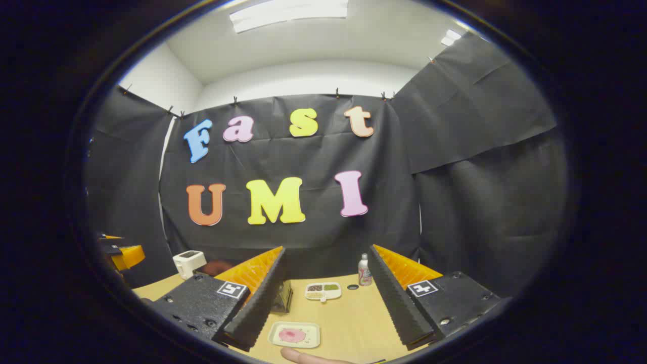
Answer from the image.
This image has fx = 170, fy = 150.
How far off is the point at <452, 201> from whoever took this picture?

656mm

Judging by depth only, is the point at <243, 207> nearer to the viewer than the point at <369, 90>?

Yes

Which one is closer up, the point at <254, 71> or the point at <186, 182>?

The point at <186, 182>

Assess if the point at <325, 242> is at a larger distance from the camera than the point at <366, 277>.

Yes

